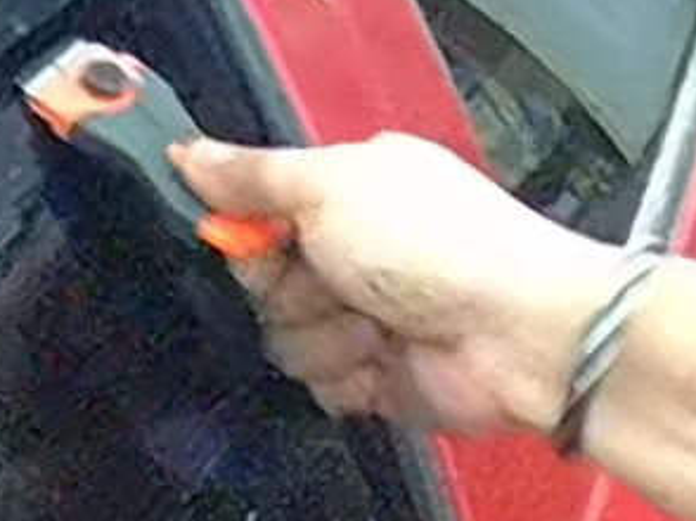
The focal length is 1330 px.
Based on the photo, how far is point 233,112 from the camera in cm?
51.0

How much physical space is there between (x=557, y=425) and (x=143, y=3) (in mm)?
220

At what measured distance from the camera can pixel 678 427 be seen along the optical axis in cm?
37.4

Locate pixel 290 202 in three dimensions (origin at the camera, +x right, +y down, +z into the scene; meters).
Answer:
(-0.018, -0.017, 0.404)

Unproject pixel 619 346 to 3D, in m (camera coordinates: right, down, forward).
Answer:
(0.074, 0.024, 0.374)

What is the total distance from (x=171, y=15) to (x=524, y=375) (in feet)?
0.653

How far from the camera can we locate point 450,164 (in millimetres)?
412

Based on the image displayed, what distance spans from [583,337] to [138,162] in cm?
14.8

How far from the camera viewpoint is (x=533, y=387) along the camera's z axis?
0.385 m

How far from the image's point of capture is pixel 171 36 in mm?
495

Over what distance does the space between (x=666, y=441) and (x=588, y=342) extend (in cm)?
3.5

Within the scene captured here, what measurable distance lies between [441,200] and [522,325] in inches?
1.90

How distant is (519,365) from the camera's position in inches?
15.14

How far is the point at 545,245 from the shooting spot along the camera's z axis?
1.299ft

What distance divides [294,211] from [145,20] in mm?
130

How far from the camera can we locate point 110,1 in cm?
48.6

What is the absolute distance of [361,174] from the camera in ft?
1.338

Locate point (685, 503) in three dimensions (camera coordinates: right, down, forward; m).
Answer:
(0.094, 0.068, 0.380)
